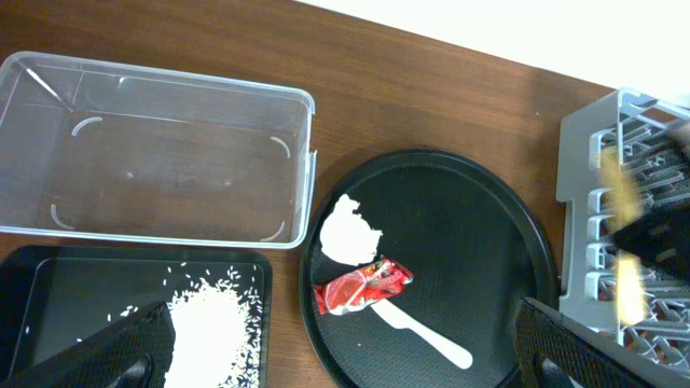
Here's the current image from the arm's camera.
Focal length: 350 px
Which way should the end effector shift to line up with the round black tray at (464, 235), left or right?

Pretty sure it's right.

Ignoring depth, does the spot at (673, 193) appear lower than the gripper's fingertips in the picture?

No.

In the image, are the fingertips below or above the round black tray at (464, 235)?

In the image, the fingertips are below the round black tray at (464, 235).

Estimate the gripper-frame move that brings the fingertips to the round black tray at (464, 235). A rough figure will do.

In the end effector's own frame, reaching the round black tray at (464, 235) takes a move of 7 in right, 8 in down and 14 in forward.

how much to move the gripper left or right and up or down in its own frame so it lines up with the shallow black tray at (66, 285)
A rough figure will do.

Move the gripper 12 in left and 7 in down.

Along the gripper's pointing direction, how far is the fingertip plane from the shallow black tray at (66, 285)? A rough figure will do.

9 in from the fingertips.

